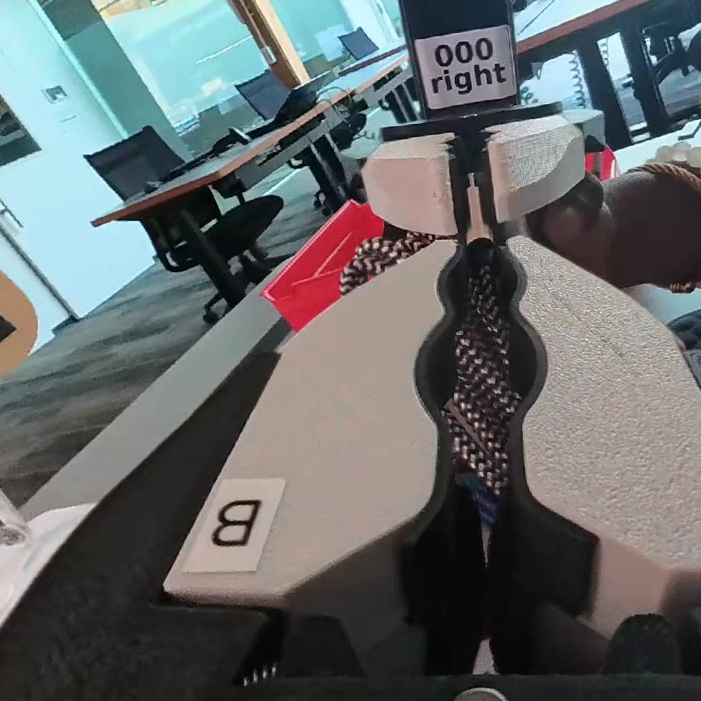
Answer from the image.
> Give me the depth of the spot at (635, 565).
A. 0.09 meters
B. 0.06 meters
C. 0.04 meters
B. 0.06 meters
> How do the spot at (18, 564) and the spot at (269, 541) compare, which is closer to the camera?
A. the spot at (18, 564)
B. the spot at (269, 541)
B. the spot at (269, 541)
> Estimate the distance between the camera and the spot at (360, 178).
A. 0.08 meters
B. 0.13 meters
C. 0.20 meters
C. 0.20 meters
> Estimate how far the spot at (360, 178) lies from the spot at (269, 541) in the physical scene.
A. 0.14 meters
B. 0.07 meters
A. 0.14 meters
> How long would a straight line from the spot at (197, 234) to the spot at (72, 585) be?
A. 4.79 meters
B. 2.85 meters
B. 2.85 meters
> Say how far the spot at (18, 564) is from the spot at (500, 74).
A. 0.33 meters
B. 0.55 meters
B. 0.55 meters
> Find the difference in distance from the camera, the spot at (197, 234) versus the spot at (72, 585).
A. 24.72 meters
B. 2.74 meters
C. 11.87 meters
D. 5.70 meters
B. 2.74 meters
